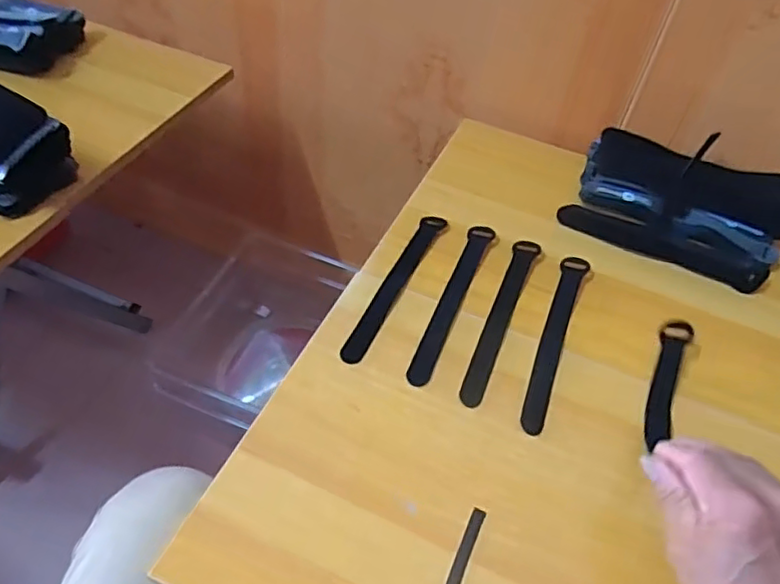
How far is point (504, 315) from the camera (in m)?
0.537
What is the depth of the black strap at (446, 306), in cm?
55.1
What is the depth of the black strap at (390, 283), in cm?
55.8
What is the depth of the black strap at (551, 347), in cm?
53.0
